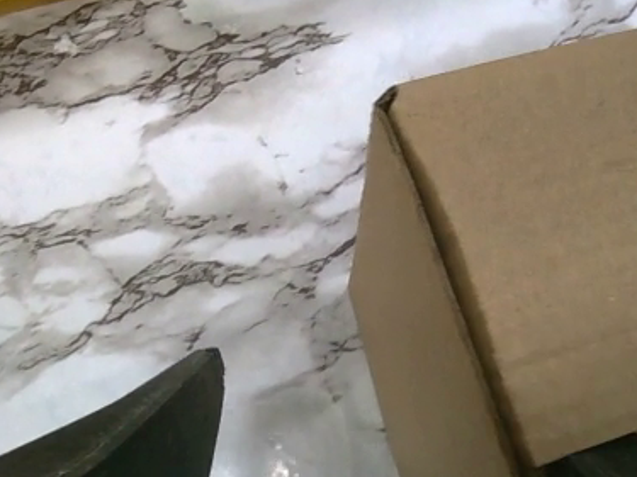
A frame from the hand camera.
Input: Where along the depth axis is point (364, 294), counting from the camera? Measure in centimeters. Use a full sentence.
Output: Point (364, 294) is at a depth of 16.1 centimeters.
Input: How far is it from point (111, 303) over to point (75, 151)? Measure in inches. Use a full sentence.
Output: As the crow flies, point (111, 303) to point (75, 151) is 2.1 inches.
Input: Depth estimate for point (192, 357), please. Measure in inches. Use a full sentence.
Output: The distance between the lens and point (192, 357) is 5.7 inches.
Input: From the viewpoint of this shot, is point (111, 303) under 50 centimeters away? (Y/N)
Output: Y
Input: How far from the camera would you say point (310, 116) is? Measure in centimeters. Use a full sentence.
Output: The range from the camera to point (310, 116) is 22.0 centimeters.
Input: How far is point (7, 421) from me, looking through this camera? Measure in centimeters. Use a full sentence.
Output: Looking through the camera, point (7, 421) is about 18.5 centimeters away.
